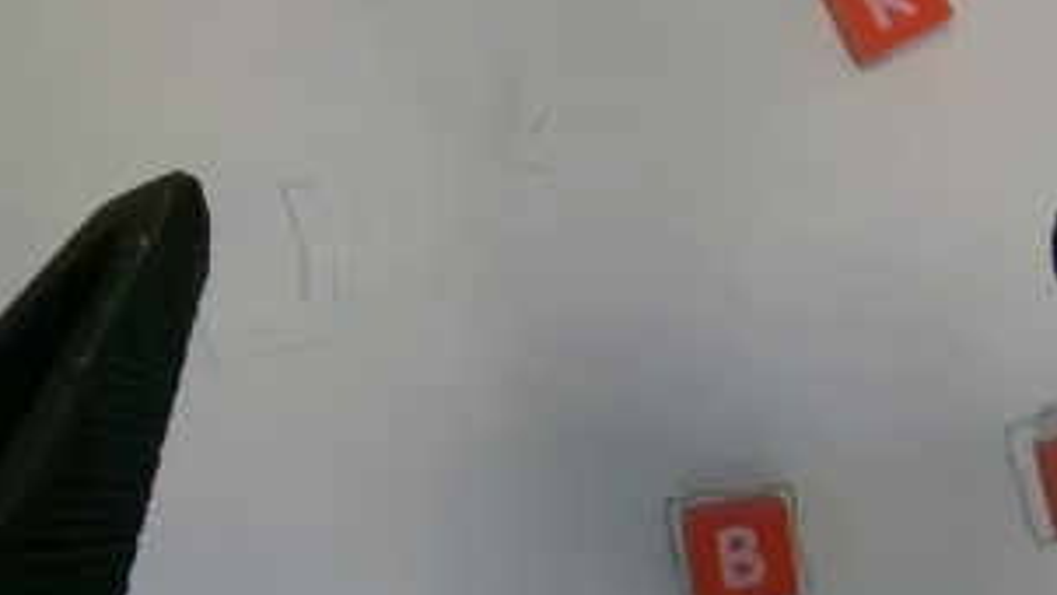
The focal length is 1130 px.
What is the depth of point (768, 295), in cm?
34.8
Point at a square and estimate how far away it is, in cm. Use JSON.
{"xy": [733, 526], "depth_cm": 33.1}
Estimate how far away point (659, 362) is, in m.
0.35
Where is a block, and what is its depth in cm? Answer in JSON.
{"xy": [887, 1], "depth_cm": 33.6}
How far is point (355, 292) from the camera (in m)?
0.34
